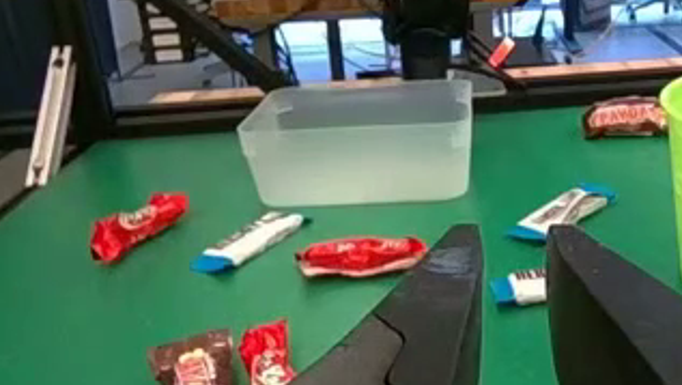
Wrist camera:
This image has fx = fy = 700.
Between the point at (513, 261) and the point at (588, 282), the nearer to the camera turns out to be the point at (588, 282).
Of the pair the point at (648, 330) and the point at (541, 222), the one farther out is the point at (541, 222).
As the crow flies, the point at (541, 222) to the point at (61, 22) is 524 millimetres.
